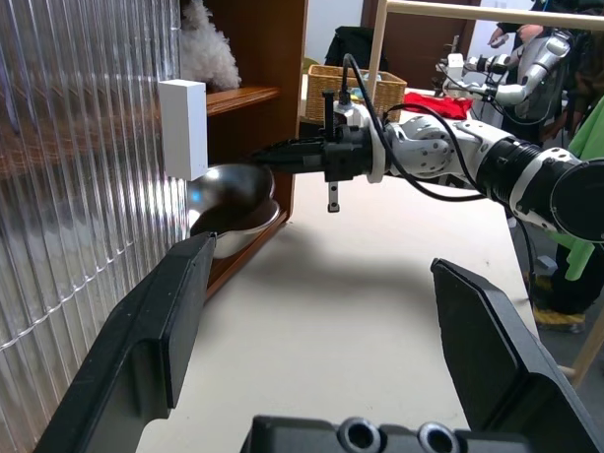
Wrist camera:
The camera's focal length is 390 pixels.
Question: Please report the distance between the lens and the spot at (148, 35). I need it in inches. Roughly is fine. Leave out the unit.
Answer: 7

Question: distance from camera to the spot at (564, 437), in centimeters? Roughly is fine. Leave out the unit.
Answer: 6

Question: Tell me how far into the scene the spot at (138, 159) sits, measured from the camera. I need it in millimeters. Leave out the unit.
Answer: 197

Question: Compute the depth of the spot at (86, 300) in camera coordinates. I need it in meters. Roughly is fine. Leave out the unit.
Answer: 0.19

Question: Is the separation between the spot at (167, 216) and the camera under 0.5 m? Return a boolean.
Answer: true

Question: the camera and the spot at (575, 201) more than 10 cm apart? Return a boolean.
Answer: true

